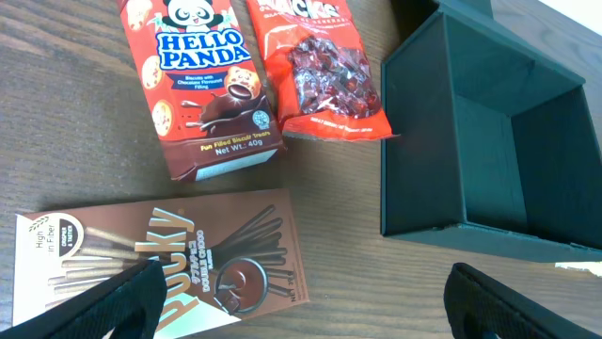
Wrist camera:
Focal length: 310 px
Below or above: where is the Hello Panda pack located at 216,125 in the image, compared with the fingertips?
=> above
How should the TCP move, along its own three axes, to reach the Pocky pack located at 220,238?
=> left by 5.0 centimetres, then down by 4.7 centimetres, then forward by 7.7 centimetres
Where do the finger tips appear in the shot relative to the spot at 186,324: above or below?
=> above
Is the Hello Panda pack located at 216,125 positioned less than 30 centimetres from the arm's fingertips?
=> yes
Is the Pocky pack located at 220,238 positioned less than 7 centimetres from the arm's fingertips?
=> no
